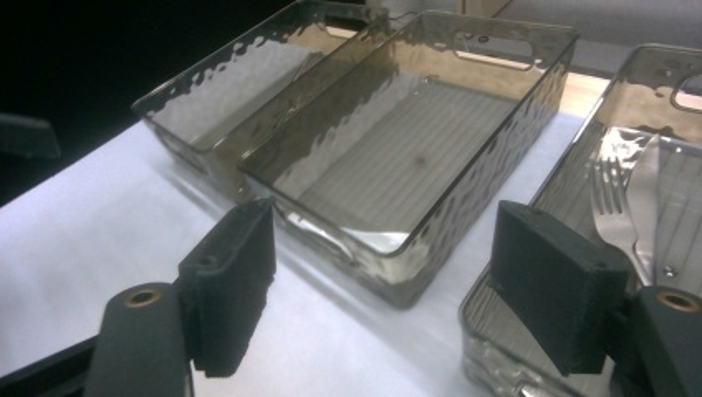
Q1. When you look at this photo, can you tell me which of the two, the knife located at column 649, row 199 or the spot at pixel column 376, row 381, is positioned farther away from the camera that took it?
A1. the knife located at column 649, row 199

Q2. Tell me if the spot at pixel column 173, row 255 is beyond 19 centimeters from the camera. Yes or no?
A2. yes

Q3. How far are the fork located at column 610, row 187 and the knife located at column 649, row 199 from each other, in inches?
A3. approximately 1.0 inches

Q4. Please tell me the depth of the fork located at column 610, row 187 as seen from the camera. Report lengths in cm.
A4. approximately 27.7 centimeters

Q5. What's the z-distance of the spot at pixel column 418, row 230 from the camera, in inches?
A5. approximately 7.9 inches

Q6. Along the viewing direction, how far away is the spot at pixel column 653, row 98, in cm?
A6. approximately 28.4 centimeters

